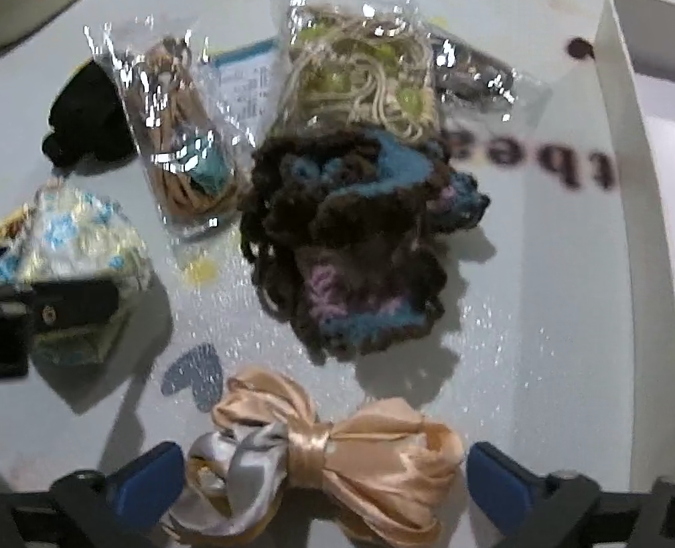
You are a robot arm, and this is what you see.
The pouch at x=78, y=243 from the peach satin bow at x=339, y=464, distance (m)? 0.131 metres
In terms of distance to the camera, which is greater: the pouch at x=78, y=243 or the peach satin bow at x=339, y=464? the pouch
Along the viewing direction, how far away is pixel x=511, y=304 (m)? 0.196 metres
